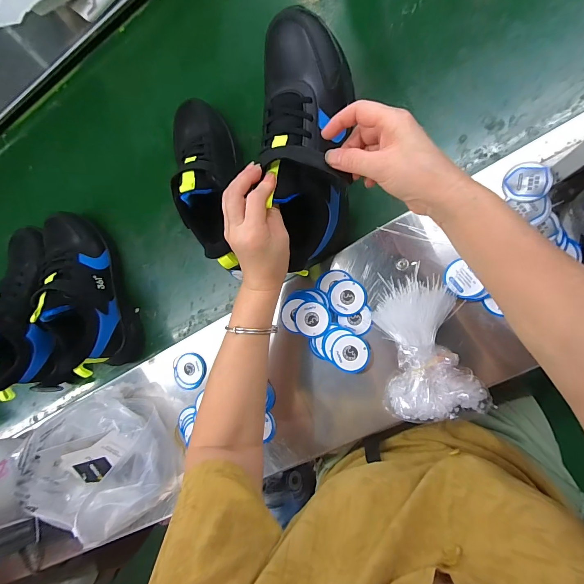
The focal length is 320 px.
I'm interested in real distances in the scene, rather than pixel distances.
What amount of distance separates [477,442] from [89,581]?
1083 mm

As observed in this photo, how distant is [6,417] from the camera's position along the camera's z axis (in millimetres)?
652

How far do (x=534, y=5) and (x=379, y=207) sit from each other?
311mm

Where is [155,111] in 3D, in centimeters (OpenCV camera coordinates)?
(-23.5, -31.2, 55.5)

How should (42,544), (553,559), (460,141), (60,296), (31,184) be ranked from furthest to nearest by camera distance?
(31,184) → (42,544) → (60,296) → (460,141) → (553,559)

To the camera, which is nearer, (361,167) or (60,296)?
(361,167)

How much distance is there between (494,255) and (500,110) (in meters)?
0.281

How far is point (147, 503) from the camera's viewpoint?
0.467 metres

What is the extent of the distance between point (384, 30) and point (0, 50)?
0.790 meters

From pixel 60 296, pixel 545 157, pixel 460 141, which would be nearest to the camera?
pixel 545 157

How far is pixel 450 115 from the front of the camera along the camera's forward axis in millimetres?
439

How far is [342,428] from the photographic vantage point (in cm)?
58.7

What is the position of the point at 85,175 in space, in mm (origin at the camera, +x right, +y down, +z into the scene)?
(-387, -218, 604)

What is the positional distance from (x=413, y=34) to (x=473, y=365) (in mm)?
495

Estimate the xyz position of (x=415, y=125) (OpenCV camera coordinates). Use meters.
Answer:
(0.104, -0.140, 0.271)

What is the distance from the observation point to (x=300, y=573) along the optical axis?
0.231 metres

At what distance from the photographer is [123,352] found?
0.541 m

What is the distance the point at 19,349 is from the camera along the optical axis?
1.711 ft

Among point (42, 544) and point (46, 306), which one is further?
point (42, 544)

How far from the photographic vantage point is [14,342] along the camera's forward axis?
0.516m

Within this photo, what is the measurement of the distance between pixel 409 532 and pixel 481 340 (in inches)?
12.94

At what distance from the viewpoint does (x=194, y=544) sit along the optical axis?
9.92 inches
